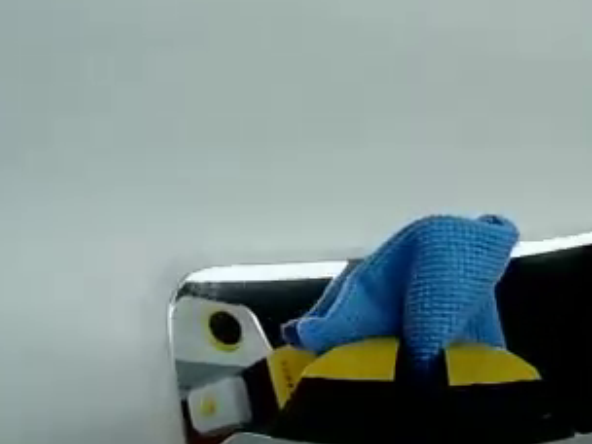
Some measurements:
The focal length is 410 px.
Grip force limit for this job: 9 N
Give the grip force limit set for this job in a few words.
9 N
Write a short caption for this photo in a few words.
Blue cloth held by yellow-and-black gripper
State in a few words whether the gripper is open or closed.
Closed on something
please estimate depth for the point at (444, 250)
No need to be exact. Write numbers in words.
Twelve centimetres
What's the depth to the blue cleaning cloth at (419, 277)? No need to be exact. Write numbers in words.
Twelve centimetres
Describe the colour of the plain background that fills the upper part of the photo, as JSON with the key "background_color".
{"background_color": "light grey"}
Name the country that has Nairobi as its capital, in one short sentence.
Nairobi is the capital of Kenya.
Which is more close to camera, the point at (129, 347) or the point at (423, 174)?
The point at (129, 347)
